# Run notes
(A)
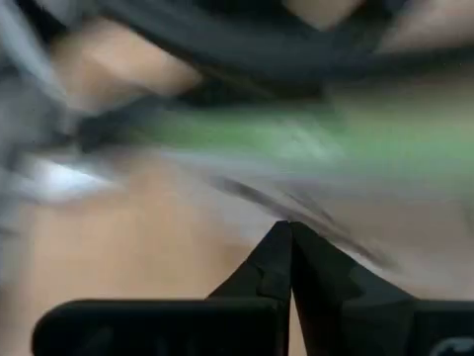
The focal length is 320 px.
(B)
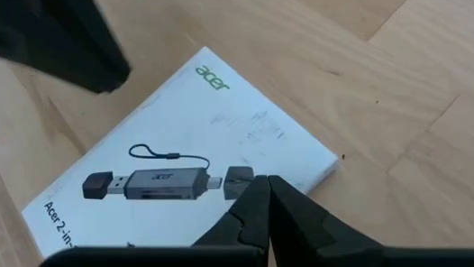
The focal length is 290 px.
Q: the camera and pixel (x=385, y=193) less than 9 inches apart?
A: Yes
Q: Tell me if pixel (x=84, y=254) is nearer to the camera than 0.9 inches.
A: No
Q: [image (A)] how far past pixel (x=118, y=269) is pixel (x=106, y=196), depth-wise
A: Pixel (x=106, y=196) is 1.4 inches farther back.
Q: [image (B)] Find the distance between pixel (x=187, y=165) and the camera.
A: That's 5.0 inches.
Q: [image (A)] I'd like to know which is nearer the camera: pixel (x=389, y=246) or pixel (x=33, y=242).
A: Pixel (x=389, y=246) is nearer the lens.
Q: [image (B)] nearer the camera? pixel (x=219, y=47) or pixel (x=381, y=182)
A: Pixel (x=381, y=182) is in front.
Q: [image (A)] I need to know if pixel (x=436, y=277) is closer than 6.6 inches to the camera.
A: Yes
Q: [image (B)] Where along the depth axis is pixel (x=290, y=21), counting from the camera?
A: 5.9 inches.
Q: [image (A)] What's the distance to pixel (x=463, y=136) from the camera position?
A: The depth is 5.9 inches.
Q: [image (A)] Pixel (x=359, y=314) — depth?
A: It's 1.9 inches away.
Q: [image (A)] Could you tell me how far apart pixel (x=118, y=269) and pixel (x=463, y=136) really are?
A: 7.7 inches
